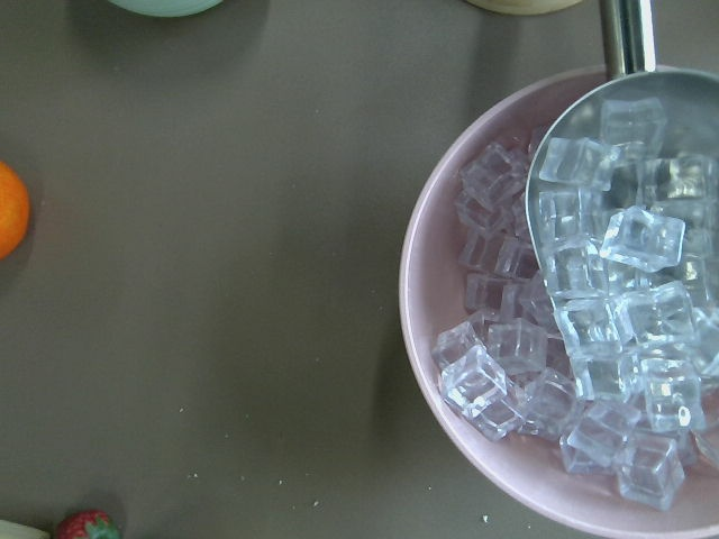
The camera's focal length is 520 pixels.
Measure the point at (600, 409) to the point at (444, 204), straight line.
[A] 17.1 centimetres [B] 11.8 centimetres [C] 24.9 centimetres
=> B
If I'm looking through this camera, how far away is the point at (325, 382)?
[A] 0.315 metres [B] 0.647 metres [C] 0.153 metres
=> A
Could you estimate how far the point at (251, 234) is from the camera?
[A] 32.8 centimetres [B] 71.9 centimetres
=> A
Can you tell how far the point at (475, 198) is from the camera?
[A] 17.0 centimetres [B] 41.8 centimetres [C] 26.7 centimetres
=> C
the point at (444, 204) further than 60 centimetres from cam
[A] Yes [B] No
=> B
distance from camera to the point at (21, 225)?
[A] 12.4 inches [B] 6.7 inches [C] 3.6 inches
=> A
